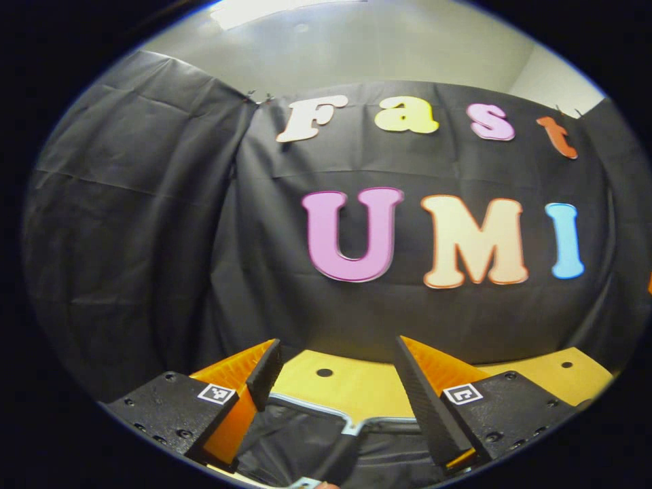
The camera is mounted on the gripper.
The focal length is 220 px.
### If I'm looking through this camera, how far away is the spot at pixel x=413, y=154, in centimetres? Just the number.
57.4

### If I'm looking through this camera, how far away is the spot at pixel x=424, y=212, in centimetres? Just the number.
54.9

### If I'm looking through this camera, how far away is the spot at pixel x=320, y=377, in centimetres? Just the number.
53.2

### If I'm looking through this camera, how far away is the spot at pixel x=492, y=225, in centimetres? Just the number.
47.3

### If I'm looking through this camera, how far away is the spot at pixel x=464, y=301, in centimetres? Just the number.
51.0

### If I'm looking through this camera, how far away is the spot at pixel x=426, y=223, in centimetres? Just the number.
54.8

